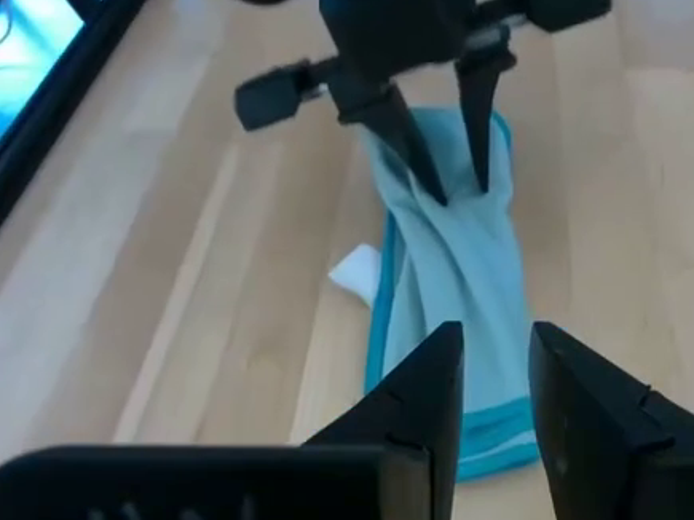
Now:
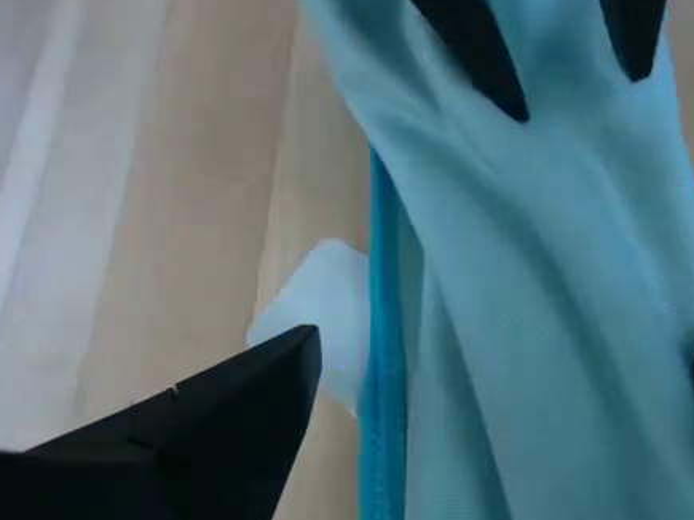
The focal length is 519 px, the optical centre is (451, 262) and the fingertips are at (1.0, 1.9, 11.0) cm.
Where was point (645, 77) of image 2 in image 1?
[488, 191]
